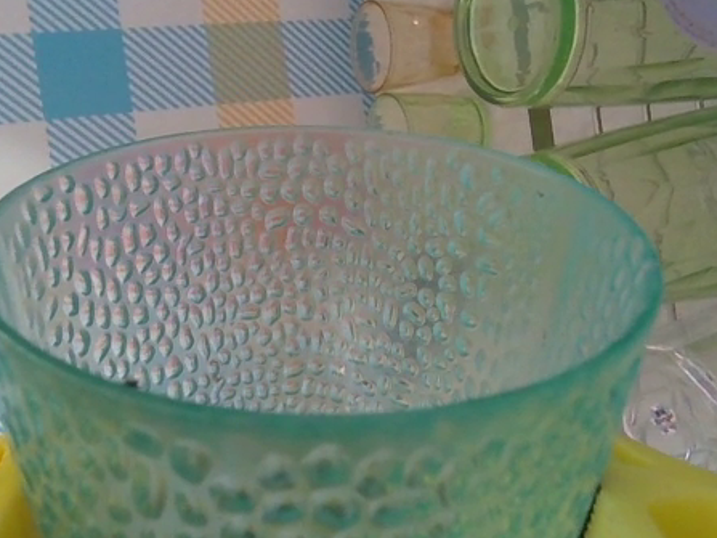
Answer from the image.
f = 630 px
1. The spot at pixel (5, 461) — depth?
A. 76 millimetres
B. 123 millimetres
A
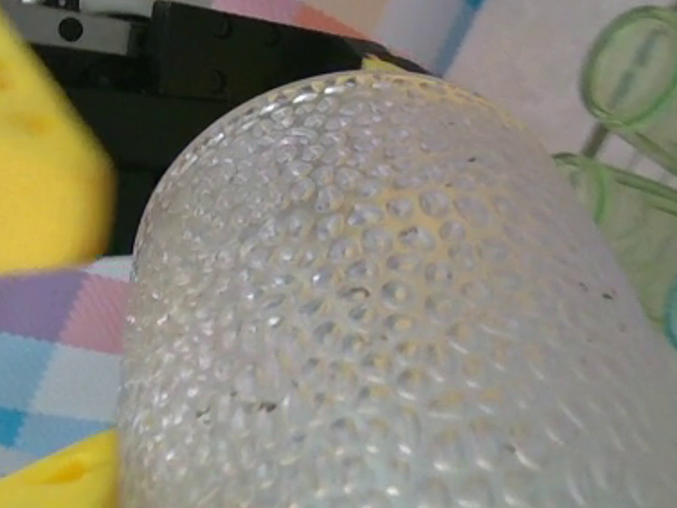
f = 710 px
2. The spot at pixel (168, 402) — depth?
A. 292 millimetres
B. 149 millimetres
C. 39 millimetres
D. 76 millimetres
D
